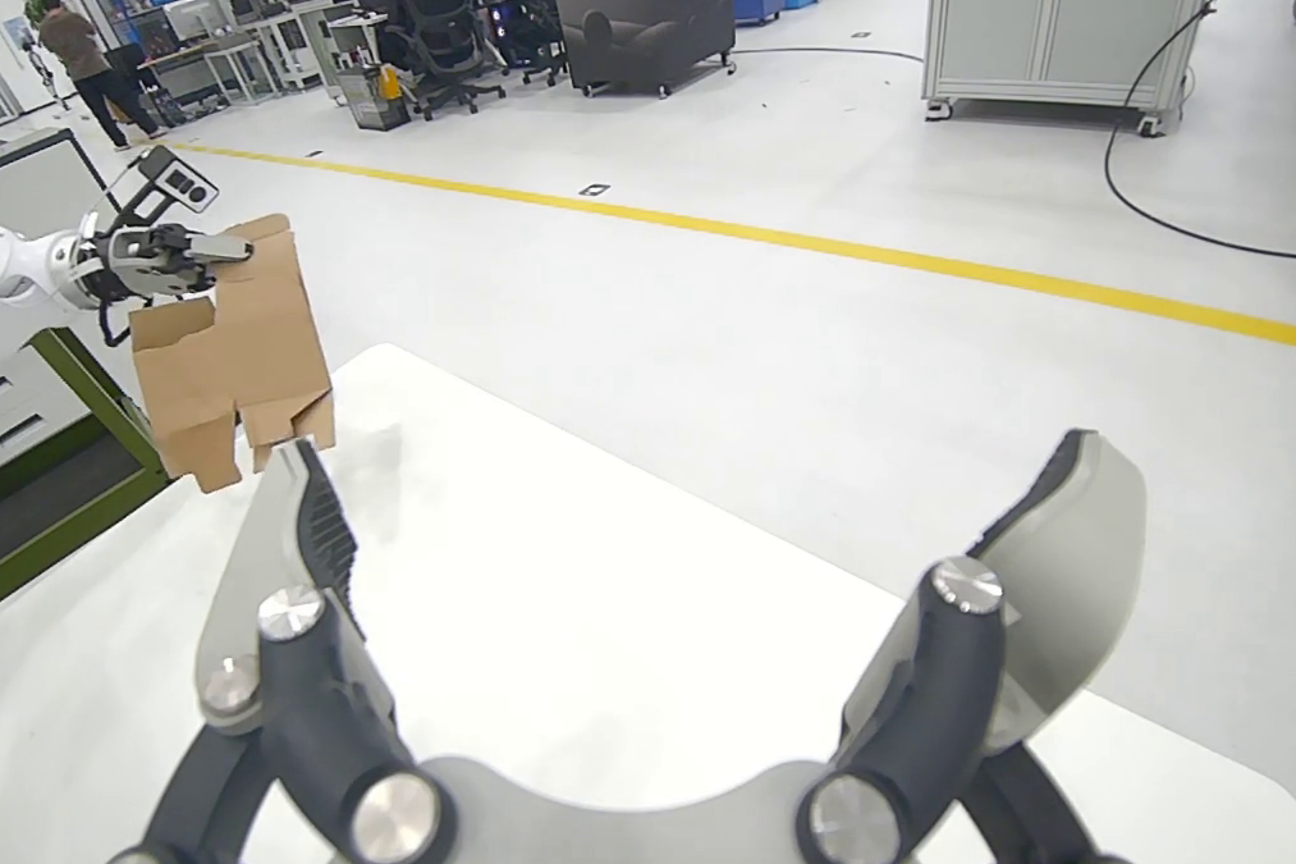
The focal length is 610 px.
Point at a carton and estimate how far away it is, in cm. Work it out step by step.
Position in the image: (237, 356)
Edge pixels: (139, 380), (318, 333)
Span in pixels = √((318 - 139)² + (380 - 333)²) = 185 px
Physical span ≈ 14.5 cm
Depth = focal length × physical span / span in pixels = 610 × 14.5 / 185 = 47.8 cm
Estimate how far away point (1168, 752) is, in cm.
35.0
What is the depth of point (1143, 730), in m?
0.36
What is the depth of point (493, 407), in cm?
69.9
